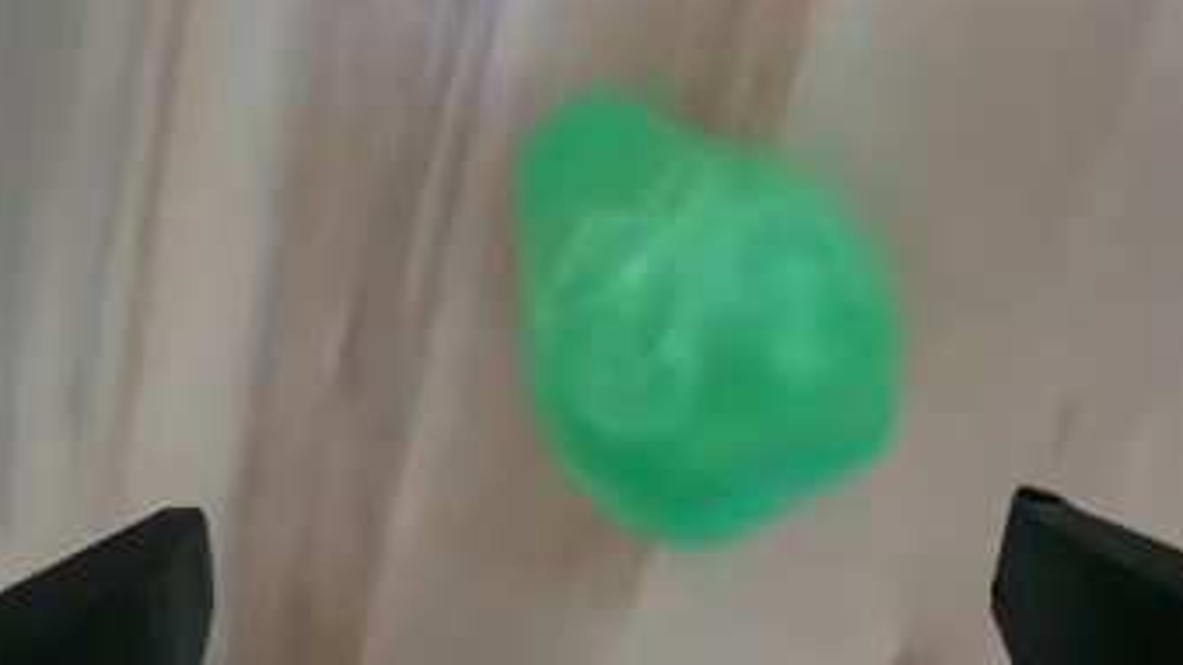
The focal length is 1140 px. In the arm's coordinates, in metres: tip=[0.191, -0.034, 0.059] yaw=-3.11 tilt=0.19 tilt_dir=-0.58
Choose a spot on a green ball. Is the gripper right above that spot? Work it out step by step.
Green ball: at (708, 327)
Going straight down, the gripper lands at: (615, 446)
Error right in the picture ≈ 0.012 m
Error up in the picture ≈ 0.017 m
Picture right, in the arm's axes = (cos(yaw), sin(yaw)) = (cos(-3.11), sin(-3.11)) = (-1.000, -0.032)
Picture up, in the arm's axes = (-sin(yaw), cos(yaw)) = (0.032, -1.000)
Move = error right × picture right + error up × picture up = 0.012 × (-1.000, -0.032) + 0.017 × (0.032, -1.000) = (-0.011, -0.017) m
Target = tip + move = (0.191, -0.034) + (-0.011, -0.017) = (0.180, -0.051) m
Length of the move = √((-0.011)² + (-0.017)²) = 0.02025 m
Lined up (within 0.02 m)? 0.02025 ≥ 0.02, so no
